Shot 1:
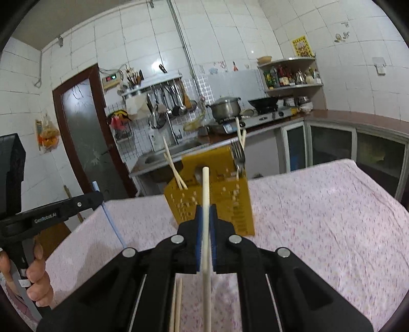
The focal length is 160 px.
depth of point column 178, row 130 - 146.2 cm
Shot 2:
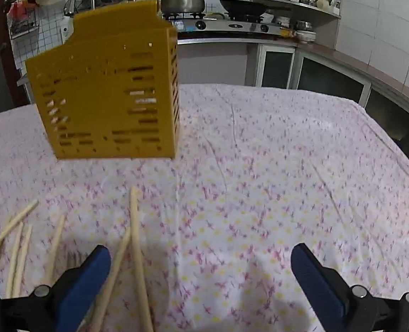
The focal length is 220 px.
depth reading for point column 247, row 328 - 10.3 cm
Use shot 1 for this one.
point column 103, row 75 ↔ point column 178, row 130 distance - 100.9 cm
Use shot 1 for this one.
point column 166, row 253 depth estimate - 6.9 cm
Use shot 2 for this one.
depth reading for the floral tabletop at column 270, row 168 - 21.4 cm
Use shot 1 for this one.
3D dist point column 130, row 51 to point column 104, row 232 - 163.1 cm
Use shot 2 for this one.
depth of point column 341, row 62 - 92.8 cm
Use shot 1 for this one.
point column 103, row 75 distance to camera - 112.8 cm
